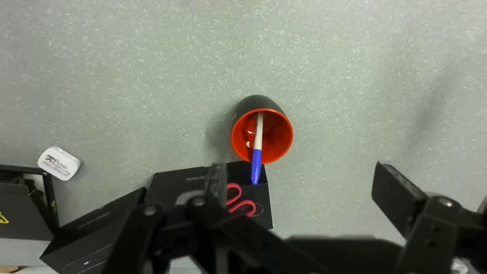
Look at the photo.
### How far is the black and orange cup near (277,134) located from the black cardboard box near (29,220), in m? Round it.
Around 0.48 meters

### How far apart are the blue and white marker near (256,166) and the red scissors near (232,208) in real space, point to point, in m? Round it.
Around 0.10 meters

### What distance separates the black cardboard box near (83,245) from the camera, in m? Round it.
Around 0.49 meters

